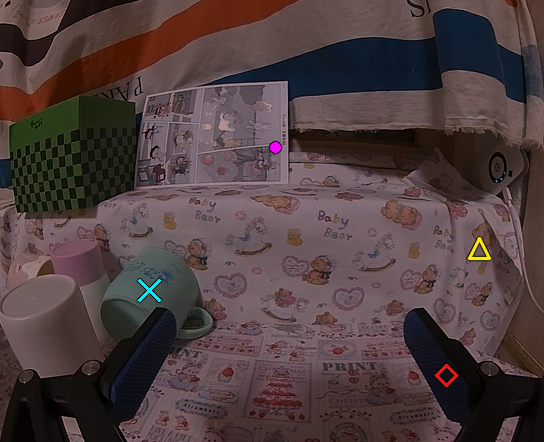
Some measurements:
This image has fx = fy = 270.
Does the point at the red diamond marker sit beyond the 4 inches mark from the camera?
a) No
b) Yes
a
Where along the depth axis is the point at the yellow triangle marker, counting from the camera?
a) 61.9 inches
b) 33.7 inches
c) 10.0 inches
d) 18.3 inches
c
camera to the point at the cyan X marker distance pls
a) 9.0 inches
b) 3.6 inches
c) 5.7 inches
a
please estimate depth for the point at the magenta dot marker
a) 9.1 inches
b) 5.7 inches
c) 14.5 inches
c
